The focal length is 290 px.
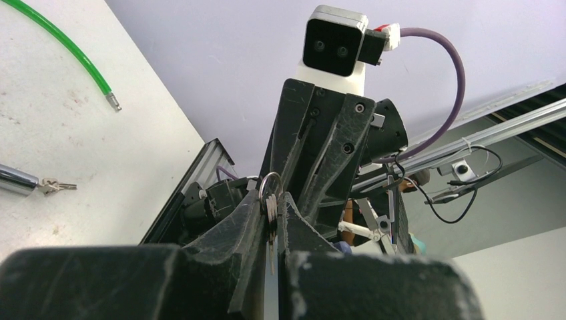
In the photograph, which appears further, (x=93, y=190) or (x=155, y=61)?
(x=155, y=61)

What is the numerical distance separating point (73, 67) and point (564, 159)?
395.3cm

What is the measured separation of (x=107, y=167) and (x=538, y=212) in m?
3.34

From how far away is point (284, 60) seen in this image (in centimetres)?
70.0

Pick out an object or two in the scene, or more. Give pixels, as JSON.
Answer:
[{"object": "steel ring", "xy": [270, 200]}]

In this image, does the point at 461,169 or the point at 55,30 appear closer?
the point at 55,30

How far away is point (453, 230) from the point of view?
9.139 feet

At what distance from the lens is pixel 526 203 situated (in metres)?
2.67

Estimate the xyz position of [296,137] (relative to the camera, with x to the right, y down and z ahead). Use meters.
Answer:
(0.010, -0.018, 0.196)

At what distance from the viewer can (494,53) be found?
74.0cm

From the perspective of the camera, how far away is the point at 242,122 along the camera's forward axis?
30.82 inches

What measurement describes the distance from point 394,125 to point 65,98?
45.3 centimetres

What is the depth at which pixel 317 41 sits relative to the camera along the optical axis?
0.22m

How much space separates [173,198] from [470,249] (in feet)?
9.39

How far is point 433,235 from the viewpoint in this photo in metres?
2.83

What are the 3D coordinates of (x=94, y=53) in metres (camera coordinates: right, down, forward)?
(-0.334, -0.198, 0.510)

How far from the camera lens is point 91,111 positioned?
1.485 ft

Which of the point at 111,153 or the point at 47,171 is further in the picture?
the point at 111,153
